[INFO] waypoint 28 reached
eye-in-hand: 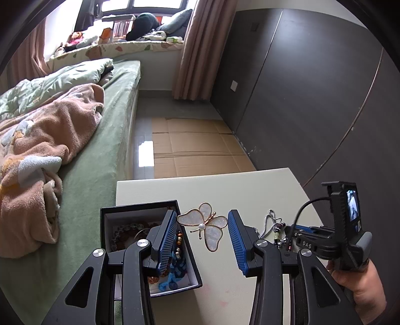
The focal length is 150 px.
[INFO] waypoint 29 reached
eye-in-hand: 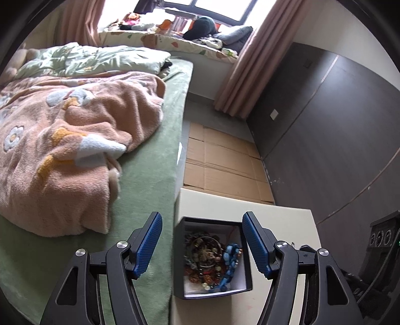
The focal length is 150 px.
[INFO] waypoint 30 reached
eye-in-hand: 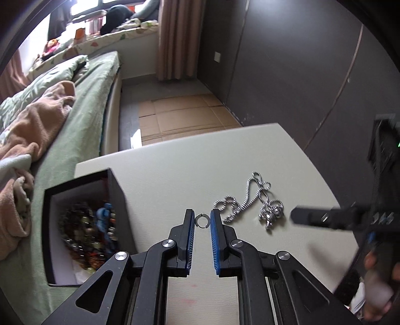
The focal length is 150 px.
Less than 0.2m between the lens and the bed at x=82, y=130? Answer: No.
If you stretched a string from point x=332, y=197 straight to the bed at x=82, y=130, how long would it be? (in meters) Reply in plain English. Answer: I get 0.562m.
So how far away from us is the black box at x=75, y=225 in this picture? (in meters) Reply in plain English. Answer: It's 0.128m away.
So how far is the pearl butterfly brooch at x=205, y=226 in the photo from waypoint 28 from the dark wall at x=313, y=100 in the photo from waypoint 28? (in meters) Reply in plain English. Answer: I get 0.813m.
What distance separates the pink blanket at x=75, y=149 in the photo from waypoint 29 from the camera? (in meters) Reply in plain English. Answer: The camera is 0.160m from the pink blanket at x=75, y=149 in the photo from waypoint 29.
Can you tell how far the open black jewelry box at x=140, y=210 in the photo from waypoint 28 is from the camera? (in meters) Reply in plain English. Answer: Depth: 0.185m.
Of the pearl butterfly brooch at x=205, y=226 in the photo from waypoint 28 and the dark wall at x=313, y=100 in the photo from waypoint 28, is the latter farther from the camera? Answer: Yes.
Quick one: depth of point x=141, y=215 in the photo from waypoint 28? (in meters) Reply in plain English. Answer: 0.192m.
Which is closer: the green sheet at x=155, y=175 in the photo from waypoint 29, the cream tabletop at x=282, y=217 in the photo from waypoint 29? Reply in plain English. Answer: It looks like the green sheet is nearer.
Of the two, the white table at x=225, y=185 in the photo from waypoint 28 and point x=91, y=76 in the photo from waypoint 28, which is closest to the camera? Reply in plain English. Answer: The white table at x=225, y=185 in the photo from waypoint 28 is closer.
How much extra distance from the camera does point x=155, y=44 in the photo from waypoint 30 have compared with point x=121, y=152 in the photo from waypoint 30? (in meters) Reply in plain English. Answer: My estimate is 0.828m.
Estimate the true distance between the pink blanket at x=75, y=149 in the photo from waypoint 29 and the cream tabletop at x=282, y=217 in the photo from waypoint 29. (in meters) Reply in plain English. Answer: About 0.466m.
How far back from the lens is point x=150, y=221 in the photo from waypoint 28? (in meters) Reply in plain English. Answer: Approximately 0.205m.
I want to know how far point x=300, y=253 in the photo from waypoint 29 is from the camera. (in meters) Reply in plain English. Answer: It's roughly 0.066m from the lens.
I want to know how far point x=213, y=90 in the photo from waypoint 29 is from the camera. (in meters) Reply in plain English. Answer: About 1.501m.
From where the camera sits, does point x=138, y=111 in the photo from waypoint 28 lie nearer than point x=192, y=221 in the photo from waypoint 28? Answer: No.
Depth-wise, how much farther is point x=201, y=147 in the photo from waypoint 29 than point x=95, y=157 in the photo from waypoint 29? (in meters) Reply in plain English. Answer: Approximately 0.939m.
